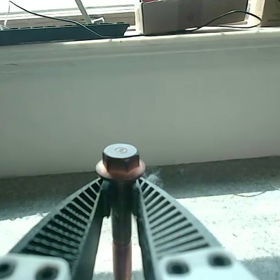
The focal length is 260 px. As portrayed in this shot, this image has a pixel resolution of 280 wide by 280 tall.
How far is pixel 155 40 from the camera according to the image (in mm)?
434

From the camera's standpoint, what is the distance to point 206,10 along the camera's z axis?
0.45m

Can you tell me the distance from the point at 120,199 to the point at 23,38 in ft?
1.37

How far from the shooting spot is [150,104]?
1.698ft

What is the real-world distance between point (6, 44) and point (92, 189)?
42.0 cm

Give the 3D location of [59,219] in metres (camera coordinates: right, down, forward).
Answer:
(-0.030, 0.030, 0.098)

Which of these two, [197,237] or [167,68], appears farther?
[167,68]

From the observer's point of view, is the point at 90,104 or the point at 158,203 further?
the point at 90,104

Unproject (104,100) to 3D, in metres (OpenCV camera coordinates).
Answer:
(-0.068, -0.076, 0.506)

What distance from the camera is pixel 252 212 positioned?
0.43 m

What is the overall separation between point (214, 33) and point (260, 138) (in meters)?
0.26

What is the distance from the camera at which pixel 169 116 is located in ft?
1.75

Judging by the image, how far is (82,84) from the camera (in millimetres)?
488

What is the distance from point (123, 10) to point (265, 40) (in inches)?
20.68

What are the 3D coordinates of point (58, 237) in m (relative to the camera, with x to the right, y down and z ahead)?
(-0.028, 0.033, 0.089)

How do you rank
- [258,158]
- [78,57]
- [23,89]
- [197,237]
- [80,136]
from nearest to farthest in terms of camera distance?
[197,237]
[78,57]
[23,89]
[80,136]
[258,158]

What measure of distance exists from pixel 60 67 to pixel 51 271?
44.9cm

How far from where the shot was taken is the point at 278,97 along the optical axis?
535 mm

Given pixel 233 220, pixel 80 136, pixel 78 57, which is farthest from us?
pixel 80 136

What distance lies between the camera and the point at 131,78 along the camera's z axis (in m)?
0.49

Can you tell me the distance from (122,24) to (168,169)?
29.6 centimetres

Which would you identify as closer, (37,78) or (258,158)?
(37,78)

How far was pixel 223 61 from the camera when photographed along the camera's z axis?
495mm
